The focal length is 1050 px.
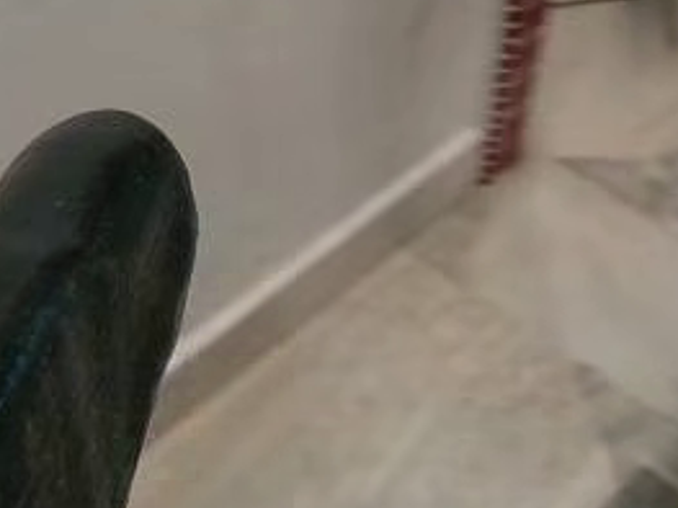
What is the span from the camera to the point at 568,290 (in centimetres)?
105.4

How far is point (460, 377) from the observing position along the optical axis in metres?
0.997

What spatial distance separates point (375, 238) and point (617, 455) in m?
0.306

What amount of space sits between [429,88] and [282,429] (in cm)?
33.8

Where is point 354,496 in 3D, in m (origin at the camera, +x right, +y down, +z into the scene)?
(0.016, 0.208, 0.934)

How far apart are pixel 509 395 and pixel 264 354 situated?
0.761 ft

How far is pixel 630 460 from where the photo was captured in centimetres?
94.5

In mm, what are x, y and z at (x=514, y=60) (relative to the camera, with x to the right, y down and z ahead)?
(172, -189, 1006)

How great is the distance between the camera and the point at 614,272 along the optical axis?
3.496 feet

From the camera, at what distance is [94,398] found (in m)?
0.078

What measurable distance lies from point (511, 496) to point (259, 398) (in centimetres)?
24.4

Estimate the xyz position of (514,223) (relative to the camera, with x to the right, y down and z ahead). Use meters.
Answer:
(0.187, -0.032, 1.103)

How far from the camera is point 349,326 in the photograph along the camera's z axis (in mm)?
1031

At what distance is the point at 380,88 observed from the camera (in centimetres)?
91.9

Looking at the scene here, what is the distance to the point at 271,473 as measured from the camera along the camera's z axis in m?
0.947

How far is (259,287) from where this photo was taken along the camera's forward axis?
37.91 inches
